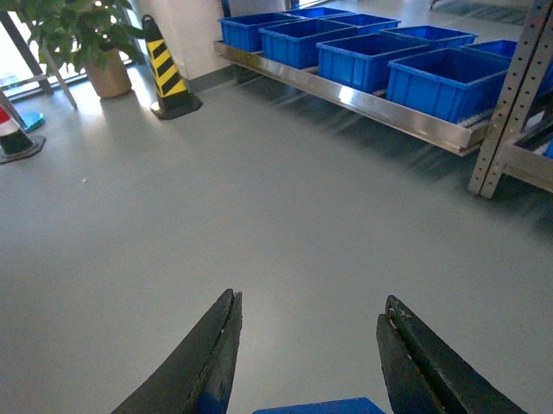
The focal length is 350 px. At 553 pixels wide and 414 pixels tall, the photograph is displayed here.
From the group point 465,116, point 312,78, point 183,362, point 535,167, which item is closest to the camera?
point 183,362

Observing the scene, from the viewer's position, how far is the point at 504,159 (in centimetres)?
124.2

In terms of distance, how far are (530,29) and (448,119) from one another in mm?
367

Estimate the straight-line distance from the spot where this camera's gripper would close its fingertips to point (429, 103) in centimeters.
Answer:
150.4

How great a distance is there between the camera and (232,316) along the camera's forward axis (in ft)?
0.434

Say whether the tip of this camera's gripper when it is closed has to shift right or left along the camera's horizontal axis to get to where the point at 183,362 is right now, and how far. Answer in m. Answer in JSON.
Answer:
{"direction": "left", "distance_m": 0.029}

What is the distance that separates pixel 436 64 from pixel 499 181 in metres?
0.642

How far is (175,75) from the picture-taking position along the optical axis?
8.045 feet

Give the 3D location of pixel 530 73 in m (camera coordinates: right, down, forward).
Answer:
(0.830, -0.476, 1.165)

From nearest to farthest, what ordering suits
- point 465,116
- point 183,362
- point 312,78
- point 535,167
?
point 183,362 → point 535,167 → point 465,116 → point 312,78

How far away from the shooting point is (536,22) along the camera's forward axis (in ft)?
3.557

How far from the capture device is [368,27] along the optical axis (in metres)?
2.173

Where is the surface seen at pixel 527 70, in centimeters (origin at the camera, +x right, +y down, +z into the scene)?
(82.2, -48.9, 117.0)

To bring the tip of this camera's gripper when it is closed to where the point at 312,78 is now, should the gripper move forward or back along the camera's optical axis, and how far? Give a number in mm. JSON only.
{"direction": "forward", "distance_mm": 1758}

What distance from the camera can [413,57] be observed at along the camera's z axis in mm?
1559

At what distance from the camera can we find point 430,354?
7.3 cm

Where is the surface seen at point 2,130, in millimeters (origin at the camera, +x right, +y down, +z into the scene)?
(-1805, -539, 2223)

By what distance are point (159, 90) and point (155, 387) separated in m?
2.705

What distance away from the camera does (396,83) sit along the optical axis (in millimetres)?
1487

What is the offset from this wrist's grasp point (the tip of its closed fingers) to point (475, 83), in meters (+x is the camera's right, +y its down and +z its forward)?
(0.690, -0.504, 1.164)

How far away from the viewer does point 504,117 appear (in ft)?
4.246

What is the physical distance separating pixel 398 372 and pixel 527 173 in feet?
4.566

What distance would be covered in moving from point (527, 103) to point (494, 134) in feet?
0.509

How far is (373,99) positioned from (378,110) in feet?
0.183

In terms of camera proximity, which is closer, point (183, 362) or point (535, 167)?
point (183, 362)

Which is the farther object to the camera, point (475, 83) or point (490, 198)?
point (490, 198)
